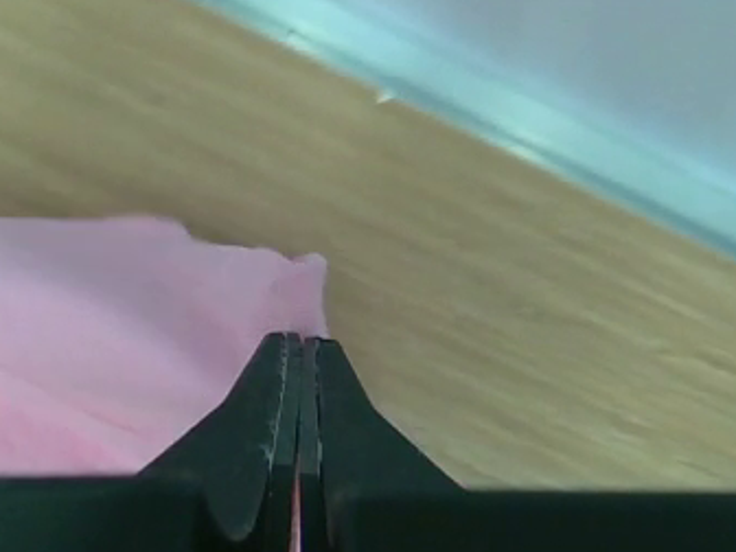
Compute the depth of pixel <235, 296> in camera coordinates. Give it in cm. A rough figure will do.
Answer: 37 centimeters or so.
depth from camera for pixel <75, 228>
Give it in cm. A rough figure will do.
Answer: Somewhere near 37 centimeters.
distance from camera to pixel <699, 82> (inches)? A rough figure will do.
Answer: I'd say 15 inches.
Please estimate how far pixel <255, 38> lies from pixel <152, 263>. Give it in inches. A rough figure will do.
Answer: 5 inches or so.
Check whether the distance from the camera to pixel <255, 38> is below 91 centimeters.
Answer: Yes.
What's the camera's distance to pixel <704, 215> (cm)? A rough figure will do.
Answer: The depth is 45 centimeters.
